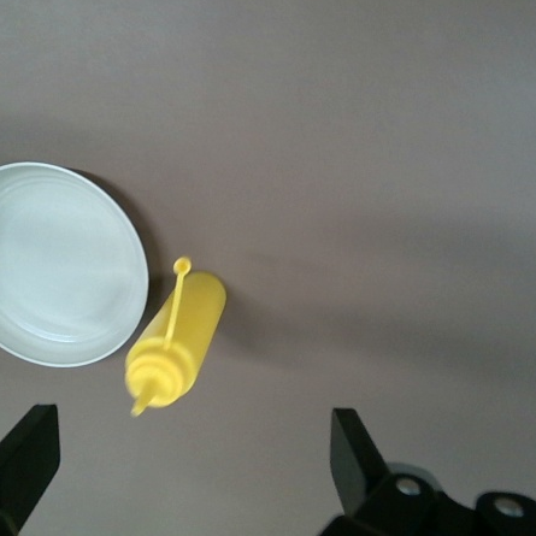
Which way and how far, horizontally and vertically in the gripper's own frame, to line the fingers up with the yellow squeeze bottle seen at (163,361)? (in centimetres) It's 3.0 centimetres to the left and 2.7 centimetres down.
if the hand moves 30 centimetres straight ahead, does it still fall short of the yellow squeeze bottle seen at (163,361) No.
